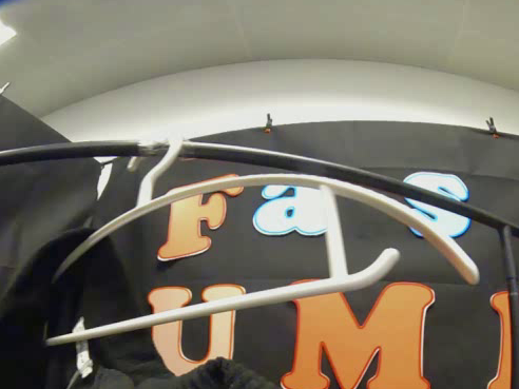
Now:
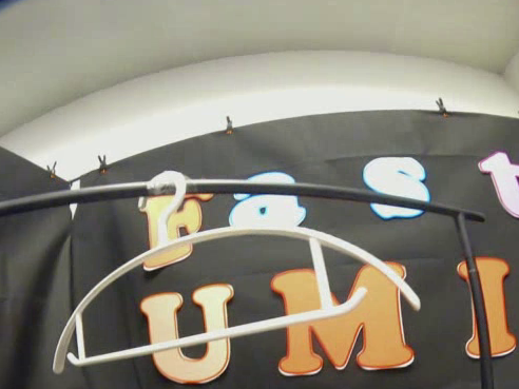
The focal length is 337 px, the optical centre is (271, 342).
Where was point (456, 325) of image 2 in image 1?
[479, 360]
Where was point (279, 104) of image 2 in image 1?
[325, 109]
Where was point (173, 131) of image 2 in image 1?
[213, 124]
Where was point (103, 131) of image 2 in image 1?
[147, 119]
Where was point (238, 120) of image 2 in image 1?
[279, 119]
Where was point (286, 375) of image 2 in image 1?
out of view
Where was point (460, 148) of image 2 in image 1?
[507, 170]
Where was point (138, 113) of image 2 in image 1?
[183, 103]
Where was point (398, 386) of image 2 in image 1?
out of view
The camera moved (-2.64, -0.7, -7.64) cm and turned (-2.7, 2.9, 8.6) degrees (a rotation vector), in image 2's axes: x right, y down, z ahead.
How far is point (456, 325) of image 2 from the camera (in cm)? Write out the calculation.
In image 1: (479, 360)
Lens distortion: too large to triangulate
Estimated depth ≈ 77.2 cm
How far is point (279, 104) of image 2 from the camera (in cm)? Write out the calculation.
In image 1: (325, 109)
Lens distortion: too large to triangulate
Estimated depth ≈ 100.0 cm
